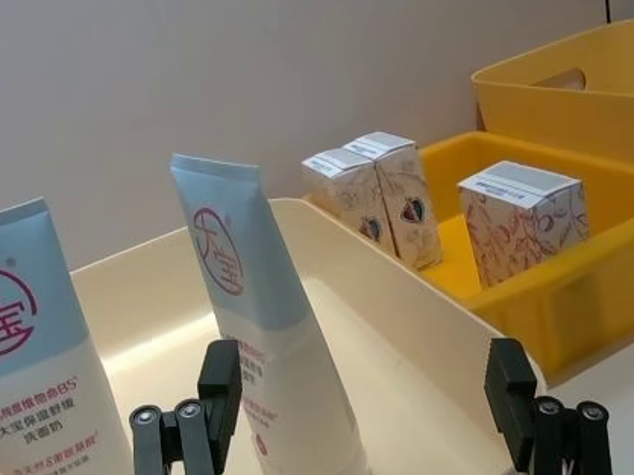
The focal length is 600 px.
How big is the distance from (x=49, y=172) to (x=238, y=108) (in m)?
0.145

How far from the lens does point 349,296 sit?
0.419m

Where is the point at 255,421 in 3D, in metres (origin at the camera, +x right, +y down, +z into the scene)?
(-0.027, 0.081, 0.264)

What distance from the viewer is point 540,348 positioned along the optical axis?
0.312m

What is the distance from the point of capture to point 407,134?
1.715 feet

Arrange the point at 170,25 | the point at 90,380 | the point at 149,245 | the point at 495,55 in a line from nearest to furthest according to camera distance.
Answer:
1. the point at 90,380
2. the point at 170,25
3. the point at 149,245
4. the point at 495,55

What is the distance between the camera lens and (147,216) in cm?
46.8

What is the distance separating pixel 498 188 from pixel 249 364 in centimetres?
16.3

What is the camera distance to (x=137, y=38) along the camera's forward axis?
43.1 cm

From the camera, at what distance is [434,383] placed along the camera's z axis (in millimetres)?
322

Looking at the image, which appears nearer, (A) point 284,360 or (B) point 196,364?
(A) point 284,360

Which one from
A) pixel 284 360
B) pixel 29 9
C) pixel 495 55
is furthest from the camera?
pixel 495 55

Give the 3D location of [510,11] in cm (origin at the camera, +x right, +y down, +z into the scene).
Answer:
(17.2, -20.1, 52.5)

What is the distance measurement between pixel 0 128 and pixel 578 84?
1.635ft

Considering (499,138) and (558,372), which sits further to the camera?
(499,138)

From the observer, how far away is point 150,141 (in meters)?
0.454

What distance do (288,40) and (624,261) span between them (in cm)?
29.4

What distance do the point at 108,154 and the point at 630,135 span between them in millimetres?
360

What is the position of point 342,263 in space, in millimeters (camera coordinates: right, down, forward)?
(18, 18, 416)

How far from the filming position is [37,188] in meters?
0.436

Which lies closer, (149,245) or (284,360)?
(284,360)

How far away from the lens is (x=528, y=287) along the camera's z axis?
28.5cm

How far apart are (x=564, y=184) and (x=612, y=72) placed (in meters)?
0.344
